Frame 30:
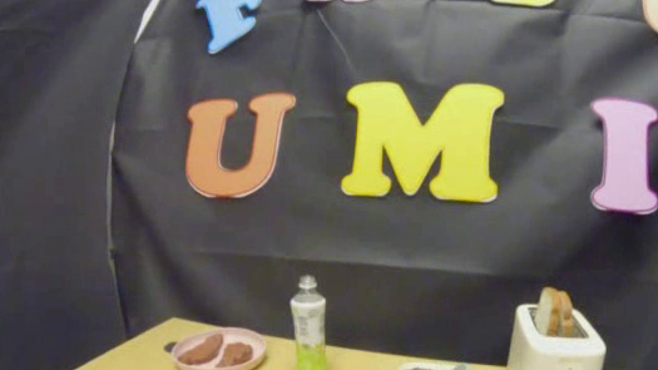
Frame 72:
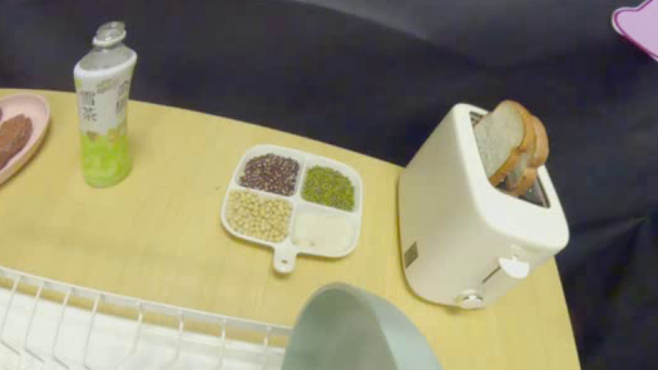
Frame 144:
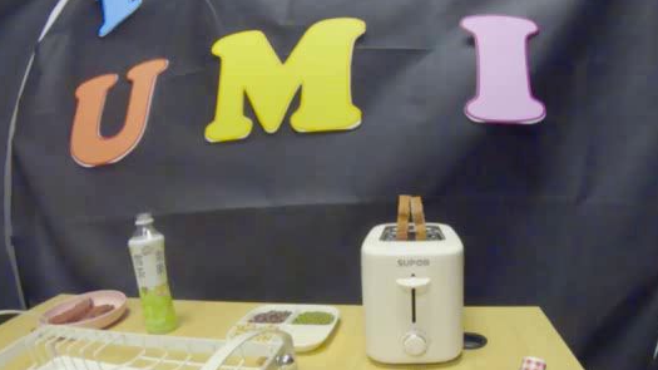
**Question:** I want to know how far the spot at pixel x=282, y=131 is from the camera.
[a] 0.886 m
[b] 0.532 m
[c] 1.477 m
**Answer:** [a] 0.886 m

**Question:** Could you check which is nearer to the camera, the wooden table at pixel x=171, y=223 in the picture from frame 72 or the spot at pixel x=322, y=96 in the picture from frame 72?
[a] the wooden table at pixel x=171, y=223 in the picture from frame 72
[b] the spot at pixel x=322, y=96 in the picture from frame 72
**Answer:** [a] the wooden table at pixel x=171, y=223 in the picture from frame 72

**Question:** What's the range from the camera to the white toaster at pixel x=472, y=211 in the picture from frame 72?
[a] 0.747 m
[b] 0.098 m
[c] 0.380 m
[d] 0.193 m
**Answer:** [c] 0.380 m

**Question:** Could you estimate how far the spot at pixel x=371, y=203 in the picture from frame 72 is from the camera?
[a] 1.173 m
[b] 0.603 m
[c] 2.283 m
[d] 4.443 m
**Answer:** [b] 0.603 m

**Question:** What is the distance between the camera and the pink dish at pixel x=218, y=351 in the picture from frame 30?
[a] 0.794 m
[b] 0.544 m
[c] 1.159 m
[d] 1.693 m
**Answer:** [a] 0.794 m

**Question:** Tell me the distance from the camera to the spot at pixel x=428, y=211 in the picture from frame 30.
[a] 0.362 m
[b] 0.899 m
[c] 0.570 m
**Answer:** [b] 0.899 m

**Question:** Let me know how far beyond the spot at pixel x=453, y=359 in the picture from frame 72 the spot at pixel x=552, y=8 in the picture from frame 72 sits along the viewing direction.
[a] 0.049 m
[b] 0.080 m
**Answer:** [b] 0.080 m

